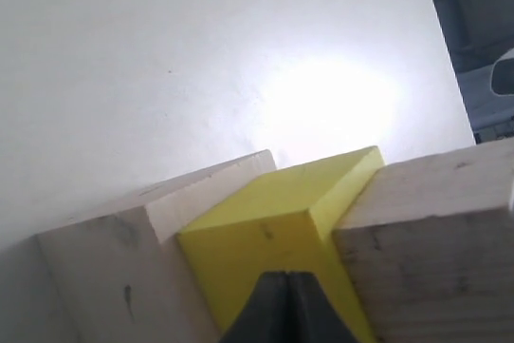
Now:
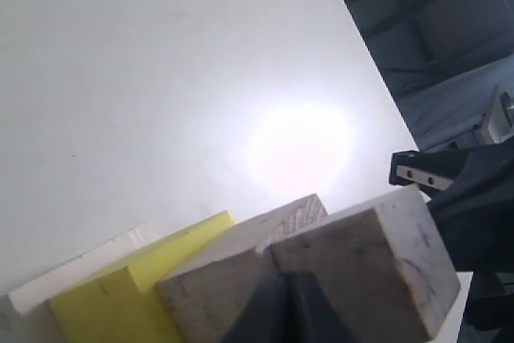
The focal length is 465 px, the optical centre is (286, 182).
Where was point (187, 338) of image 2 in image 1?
[363, 297]
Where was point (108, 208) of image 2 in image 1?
[198, 145]
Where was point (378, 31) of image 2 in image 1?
hidden
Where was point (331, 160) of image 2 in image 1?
[396, 130]
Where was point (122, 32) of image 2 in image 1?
out of view
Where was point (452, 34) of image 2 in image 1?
[493, 21]
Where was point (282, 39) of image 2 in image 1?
out of view
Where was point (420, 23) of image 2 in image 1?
[462, 5]
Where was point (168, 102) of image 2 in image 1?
[257, 41]
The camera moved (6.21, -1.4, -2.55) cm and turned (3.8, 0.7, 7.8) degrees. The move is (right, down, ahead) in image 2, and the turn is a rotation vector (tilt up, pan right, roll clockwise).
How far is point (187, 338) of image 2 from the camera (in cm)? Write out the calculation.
Match in image 1: (363, 297)
Lens distortion: small
Corrected for the turn = (363, 297) rotated by (-3.8, -0.7, -7.8) degrees = (376, 319)
Shift in x = 376 − 187 = 189 px
Pixels from centre = 376 − 286 = 90 px
Depth = (focal length × move right − pixels from centre × move ahead) ÷ shift = (465 × 6.21 − 90 × (-2.55)) ÷ 189 = (2887.65 − (-229.5)) ÷ 189 = 3117.15 ÷ 189 = 16.5 cm
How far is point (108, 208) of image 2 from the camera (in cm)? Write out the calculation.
Match in image 1: (198, 145)
Lens distortion: small
Corrected for the turn = (198, 145) rotated by (-3.8, -0.7, -7.8) degrees = (190, 188)
Shift in x = 190 − 108 = 82 px
Pixels from centre = 190 − 286 = -96 px
Depth = (focal length × move right − pixels from centre × move ahead) ÷ shift = (465 × 6.21 − (-96) × (-2.55)) ÷ 82 = (2887.65 − 244.8) ÷ 82 = 2642.85 ÷ 82 = 32.2 cm
